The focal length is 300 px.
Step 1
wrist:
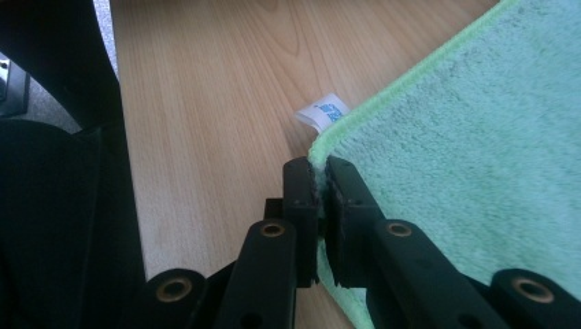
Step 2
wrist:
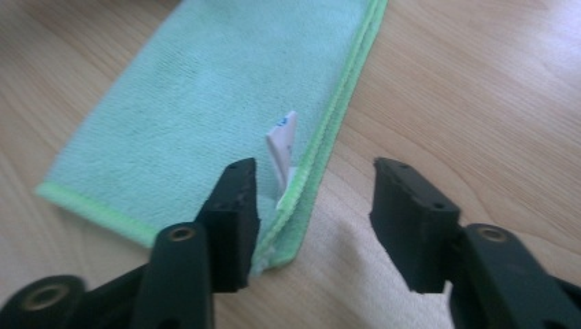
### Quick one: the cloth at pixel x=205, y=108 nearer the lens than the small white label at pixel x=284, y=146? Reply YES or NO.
NO

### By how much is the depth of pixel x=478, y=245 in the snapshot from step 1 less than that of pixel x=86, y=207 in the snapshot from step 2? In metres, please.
0.041 metres

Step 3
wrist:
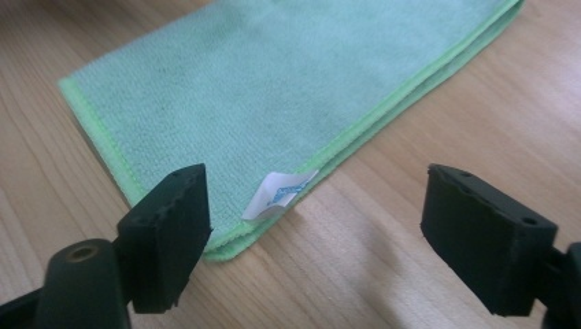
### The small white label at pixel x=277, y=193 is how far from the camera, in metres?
about 0.122 metres

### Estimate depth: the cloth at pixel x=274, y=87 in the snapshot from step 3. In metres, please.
about 0.155 metres

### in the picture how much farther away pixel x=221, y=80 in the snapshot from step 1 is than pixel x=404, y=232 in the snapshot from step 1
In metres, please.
about 0.100 metres

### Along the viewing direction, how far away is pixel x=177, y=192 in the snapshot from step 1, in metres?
about 0.143 metres

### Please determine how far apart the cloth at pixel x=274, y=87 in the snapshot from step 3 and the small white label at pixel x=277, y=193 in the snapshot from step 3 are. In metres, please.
about 0.062 metres

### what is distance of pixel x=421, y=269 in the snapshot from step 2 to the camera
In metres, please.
about 0.074 metres

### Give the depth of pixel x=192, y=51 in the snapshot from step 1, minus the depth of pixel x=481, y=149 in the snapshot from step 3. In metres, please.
0.035 metres

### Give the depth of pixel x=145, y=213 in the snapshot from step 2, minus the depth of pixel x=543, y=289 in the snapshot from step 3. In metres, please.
0.079 metres

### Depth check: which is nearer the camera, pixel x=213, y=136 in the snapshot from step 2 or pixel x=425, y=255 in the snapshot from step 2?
pixel x=425, y=255 in the snapshot from step 2

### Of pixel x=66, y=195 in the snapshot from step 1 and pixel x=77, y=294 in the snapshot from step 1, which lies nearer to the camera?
pixel x=77, y=294 in the snapshot from step 1

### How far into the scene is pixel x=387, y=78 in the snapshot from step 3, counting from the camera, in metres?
about 0.159 metres

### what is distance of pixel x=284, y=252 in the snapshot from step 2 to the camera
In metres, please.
about 0.132 metres

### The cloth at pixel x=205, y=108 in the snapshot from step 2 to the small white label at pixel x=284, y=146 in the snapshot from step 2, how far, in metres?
about 0.064 metres

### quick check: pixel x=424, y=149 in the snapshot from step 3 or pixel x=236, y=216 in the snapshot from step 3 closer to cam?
pixel x=236, y=216 in the snapshot from step 3

